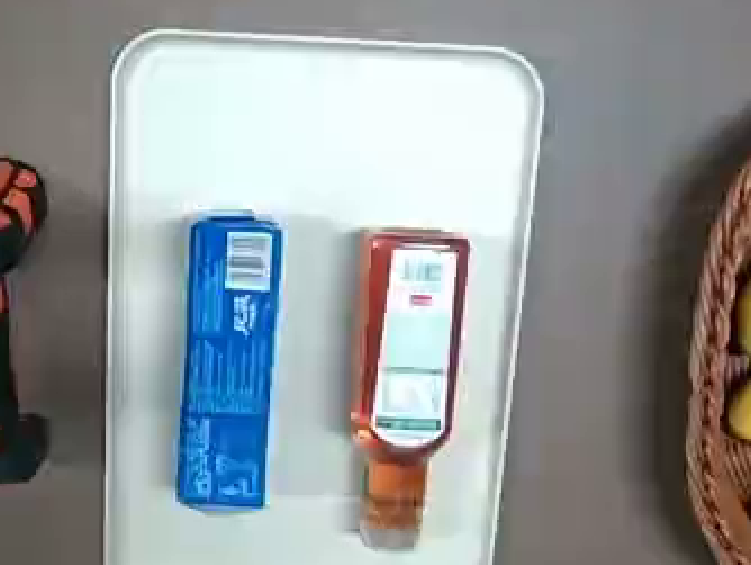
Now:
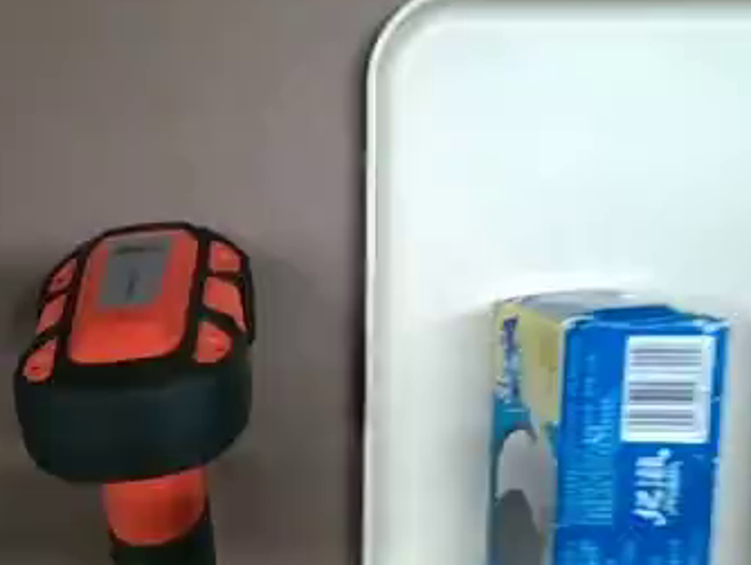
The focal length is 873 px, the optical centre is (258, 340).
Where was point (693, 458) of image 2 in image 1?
[262, 299]
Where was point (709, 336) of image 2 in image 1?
[272, 233]
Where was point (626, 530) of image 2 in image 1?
[227, 337]
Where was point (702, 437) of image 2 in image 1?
[267, 288]
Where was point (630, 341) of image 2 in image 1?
[229, 233]
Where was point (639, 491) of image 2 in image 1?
[235, 316]
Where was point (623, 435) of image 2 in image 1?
[226, 285]
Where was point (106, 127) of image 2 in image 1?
out of view
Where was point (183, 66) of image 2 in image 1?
[11, 67]
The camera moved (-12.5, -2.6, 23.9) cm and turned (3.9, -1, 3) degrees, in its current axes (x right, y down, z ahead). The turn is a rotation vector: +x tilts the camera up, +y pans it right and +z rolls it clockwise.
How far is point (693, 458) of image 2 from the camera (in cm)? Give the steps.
Same point in image 1: (262, 299)
Lens distortion: small
Corrected for the turn = (262, 299) rotated by (-3.9, 1, -3) degrees = (277, 358)
Parallax in x = 277 - 693 = -416 px
Pixels from centre = 277 - 258 = 19 px
Depth = (focal length * move right - pixels from centre * move ahead) / parallax = (873 * (-12.5) - 19 * 23.9) / (-416) = (-10912.5 - 454.1) / (-416) = -11366.6 / (-416) = 27.3 cm
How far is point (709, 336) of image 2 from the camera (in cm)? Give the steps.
Same point in image 1: (272, 233)
Lens distortion: small
Corrected for the turn = (272, 233) rotated by (-3.9, 1, -3) degrees = (283, 292)
Parallax in x = 283 - 709 = -426 px
Pixels from centre = 283 - 258 = 25 px
Depth = (focal length * move right - pixels from centre * move ahead) / parallax = (873 * (-12.5) - 25 * 23.9) / (-426) = (-10912.5 - 597.5) / (-426) = -11510 / (-426) = 27.0 cm
